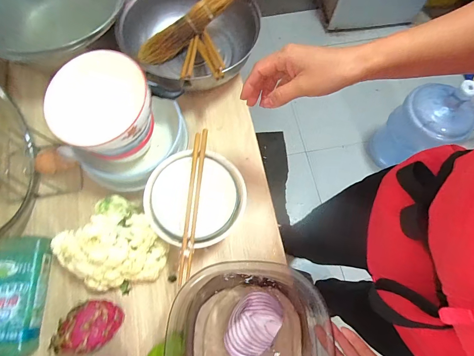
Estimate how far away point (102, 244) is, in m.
0.380
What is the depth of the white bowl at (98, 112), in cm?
43.9
